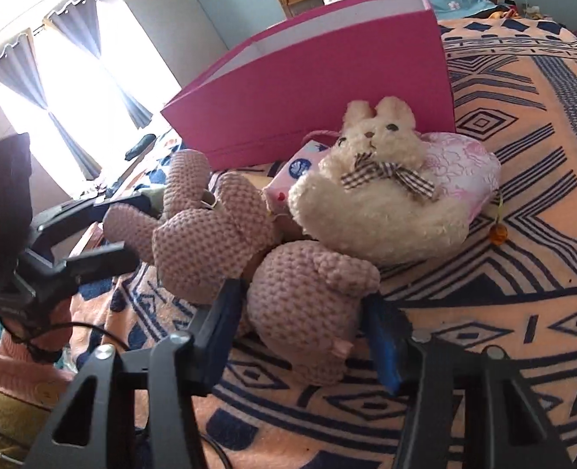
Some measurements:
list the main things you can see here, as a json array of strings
["pink box", "cream stuffed animal with a checked bow", "pinkish crocheted stuffed toy", "patterned bedspread", "pink floral pouch-like item", "curtains", "window", "black gripper parts", "cable"]
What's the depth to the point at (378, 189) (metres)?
0.108 metres
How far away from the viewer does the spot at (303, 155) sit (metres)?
0.166 metres
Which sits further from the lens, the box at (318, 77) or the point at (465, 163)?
the box
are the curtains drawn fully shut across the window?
no, they're pulled aside and bright light is coming in.
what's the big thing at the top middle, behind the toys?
a bright pink box
